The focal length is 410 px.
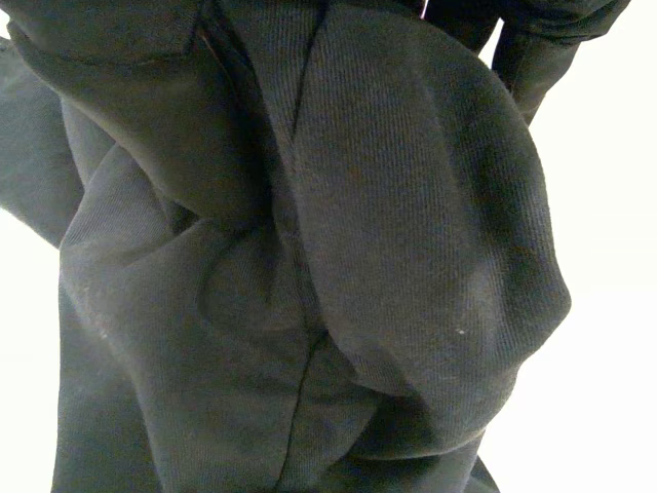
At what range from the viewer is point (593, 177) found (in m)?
0.572

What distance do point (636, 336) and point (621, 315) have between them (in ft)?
0.106

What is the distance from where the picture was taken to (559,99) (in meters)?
0.575

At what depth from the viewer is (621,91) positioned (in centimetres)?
53.6

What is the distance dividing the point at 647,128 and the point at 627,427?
39.5 centimetres

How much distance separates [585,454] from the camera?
0.533 m

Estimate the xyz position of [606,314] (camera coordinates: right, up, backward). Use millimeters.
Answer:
(409, -104, -583)

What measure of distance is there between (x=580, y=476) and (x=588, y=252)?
308 mm

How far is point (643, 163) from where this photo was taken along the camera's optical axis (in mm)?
539

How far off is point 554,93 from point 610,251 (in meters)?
0.241

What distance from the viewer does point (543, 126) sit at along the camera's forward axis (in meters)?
0.594

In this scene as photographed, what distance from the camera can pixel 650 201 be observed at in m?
0.543

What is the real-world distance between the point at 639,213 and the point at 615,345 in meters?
0.189

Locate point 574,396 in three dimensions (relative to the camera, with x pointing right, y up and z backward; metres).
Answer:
(0.341, -0.210, -0.547)

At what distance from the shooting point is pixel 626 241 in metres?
0.566

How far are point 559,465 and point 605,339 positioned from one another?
18.5cm

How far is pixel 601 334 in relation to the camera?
0.573 m

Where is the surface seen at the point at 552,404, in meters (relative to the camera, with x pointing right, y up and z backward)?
(0.312, -0.220, -0.549)
